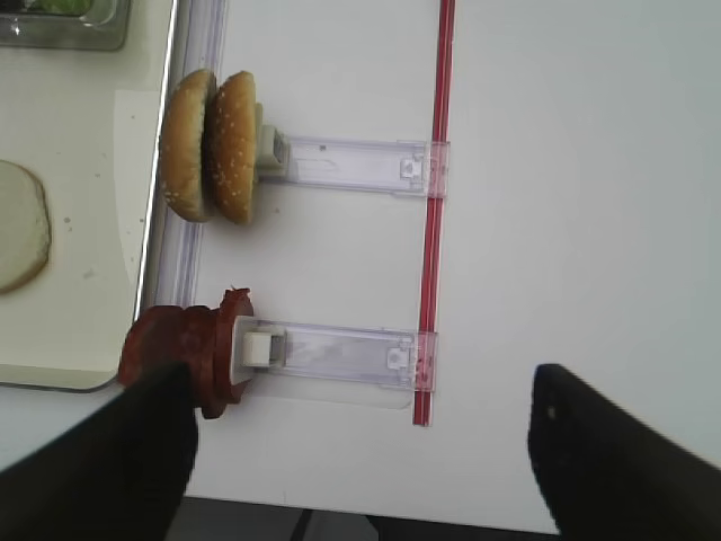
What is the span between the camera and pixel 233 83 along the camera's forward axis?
1.019ft

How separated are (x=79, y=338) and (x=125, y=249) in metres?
0.065

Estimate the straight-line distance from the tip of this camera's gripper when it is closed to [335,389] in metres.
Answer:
0.247

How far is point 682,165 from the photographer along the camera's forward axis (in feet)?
1.227

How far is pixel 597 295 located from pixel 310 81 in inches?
9.59

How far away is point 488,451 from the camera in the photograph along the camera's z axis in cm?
35.2

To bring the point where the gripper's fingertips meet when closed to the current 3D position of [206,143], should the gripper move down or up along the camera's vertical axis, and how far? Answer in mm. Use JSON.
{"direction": "up", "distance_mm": 96}

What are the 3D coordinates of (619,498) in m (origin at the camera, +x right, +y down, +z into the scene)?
(0.038, 0.037, 0.083)

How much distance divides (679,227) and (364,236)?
210mm

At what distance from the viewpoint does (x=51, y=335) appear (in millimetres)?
368

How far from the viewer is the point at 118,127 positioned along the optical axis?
0.386 meters

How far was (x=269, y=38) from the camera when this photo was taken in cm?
39.3

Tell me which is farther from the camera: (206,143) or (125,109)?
(125,109)

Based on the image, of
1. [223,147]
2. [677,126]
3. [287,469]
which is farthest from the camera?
[677,126]

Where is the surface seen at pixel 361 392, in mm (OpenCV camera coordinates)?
(-2, 91, 359)

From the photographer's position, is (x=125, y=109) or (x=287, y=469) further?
(x=125, y=109)

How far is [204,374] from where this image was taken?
306 mm

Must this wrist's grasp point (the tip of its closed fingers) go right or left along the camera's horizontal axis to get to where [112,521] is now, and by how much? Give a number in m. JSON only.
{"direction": "left", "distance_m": 0.038}

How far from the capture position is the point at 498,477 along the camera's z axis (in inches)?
13.78

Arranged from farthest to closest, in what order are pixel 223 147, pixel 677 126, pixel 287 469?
pixel 677 126 → pixel 287 469 → pixel 223 147

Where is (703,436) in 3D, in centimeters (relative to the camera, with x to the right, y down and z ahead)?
(21.5, 11.6, 35.1)

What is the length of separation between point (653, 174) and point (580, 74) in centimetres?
8.4

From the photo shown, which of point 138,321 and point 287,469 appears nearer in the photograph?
point 138,321

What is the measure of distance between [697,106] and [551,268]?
0.152m

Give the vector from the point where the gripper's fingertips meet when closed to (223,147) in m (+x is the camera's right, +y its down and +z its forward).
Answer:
(-0.077, -0.092, 0.184)

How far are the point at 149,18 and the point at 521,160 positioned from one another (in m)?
0.282

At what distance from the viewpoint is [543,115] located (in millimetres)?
381
